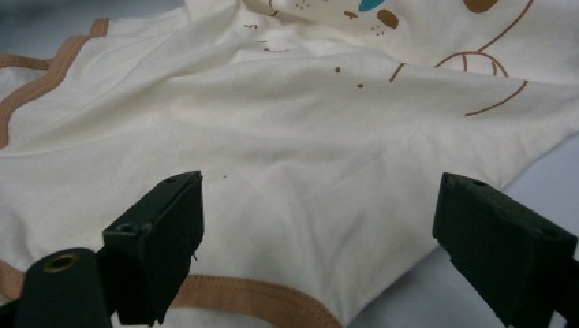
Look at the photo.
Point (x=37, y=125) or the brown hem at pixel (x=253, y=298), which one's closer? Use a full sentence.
Of the brown hem at pixel (x=253, y=298) and point (x=37, y=125), the one in front from the camera's view is the brown hem at pixel (x=253, y=298).
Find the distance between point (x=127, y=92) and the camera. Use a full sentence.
Along the camera's viewing axis, point (x=127, y=92) is 17.9 cm out.
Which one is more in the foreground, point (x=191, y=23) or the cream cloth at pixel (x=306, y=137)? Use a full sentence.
Between point (x=191, y=23) and the cream cloth at pixel (x=306, y=137), the one more in the foreground is the cream cloth at pixel (x=306, y=137).
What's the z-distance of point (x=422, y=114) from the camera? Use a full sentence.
Point (x=422, y=114) sits 15.0 cm from the camera.
